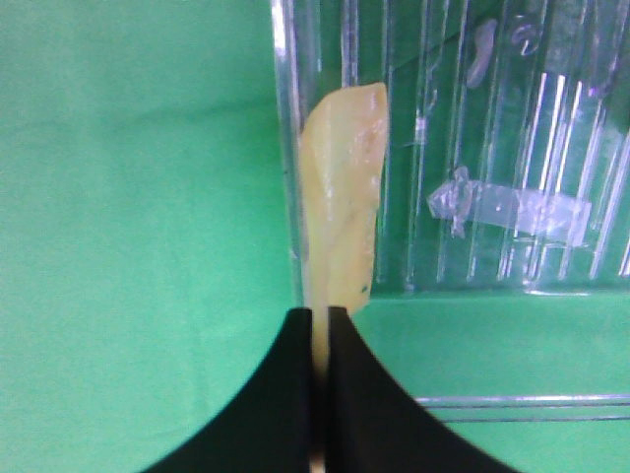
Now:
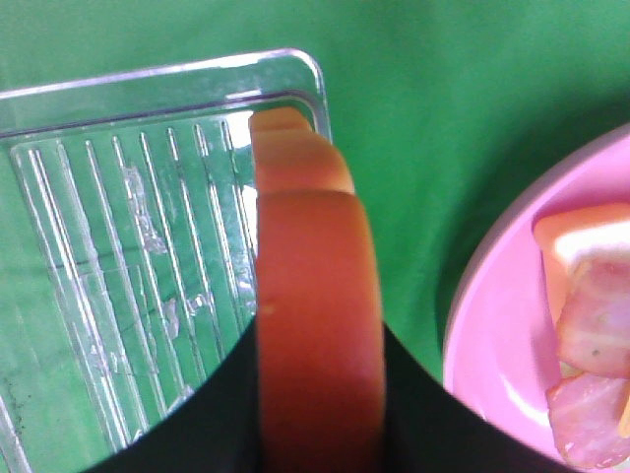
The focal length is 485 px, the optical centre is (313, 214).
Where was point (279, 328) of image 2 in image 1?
moved
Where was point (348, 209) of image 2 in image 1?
moved
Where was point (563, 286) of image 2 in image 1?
out of view
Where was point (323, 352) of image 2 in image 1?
moved
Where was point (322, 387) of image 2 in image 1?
moved
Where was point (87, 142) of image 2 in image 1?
out of view
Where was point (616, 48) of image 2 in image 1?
out of view
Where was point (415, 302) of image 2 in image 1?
out of view
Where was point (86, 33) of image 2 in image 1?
out of view
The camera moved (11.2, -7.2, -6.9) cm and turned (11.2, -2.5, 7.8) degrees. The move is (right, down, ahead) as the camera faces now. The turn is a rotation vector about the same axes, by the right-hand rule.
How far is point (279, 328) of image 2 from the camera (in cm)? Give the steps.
In image 1: it moved, so can't triangulate
Estimated depth ~ 7.2 cm
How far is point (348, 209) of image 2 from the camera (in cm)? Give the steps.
In image 1: it moved, so can't triangulate
Estimated depth ~ 8.3 cm
